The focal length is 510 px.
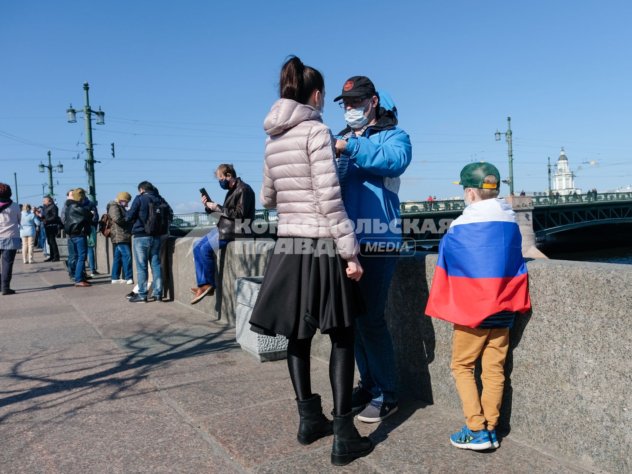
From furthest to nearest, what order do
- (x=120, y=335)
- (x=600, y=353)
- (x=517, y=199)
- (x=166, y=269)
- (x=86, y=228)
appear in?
1. (x=517, y=199)
2. (x=86, y=228)
3. (x=166, y=269)
4. (x=120, y=335)
5. (x=600, y=353)

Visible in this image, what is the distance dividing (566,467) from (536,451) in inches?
6.6

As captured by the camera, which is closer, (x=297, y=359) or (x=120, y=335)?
(x=297, y=359)

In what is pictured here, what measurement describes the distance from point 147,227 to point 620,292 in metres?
5.91

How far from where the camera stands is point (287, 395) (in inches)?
131

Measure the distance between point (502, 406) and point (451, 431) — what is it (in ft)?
0.96

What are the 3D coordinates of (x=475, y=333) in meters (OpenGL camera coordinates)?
(0.77, -0.47, -2.50)

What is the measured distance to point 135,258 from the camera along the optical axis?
7.06 metres

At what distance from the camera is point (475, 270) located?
2.45 metres

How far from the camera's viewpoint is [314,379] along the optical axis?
12.0 ft

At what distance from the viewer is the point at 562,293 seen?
7.60ft

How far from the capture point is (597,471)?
2.23m

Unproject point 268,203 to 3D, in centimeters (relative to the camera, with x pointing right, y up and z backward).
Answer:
(-25, 18, -276)

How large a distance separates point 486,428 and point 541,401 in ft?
0.94

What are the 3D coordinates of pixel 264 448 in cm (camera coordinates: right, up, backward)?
(-26, -105, -256)

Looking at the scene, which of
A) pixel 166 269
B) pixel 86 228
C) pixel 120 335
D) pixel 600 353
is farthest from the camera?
pixel 86 228

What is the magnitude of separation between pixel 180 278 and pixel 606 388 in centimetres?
561

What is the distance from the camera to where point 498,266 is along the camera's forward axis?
2408mm

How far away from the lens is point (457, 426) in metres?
2.76

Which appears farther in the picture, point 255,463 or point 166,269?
point 166,269

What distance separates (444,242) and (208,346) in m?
2.83

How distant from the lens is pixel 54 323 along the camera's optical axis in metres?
5.84
